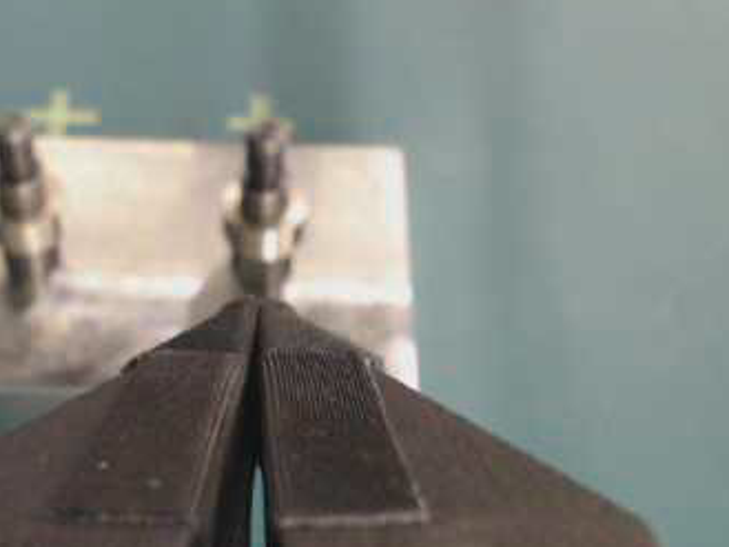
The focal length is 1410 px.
As for the surface at (320, 71) and the surface at (366, 275), the farther away is the surface at (320, 71).
Along the camera's viewing axis, the surface at (147, 200) is 419 millimeters out.
The surface at (253, 5) sits 505 millimeters from the camera.
Going straight from the surface at (366, 275) to the surface at (47, 125) covers 125 millimeters.
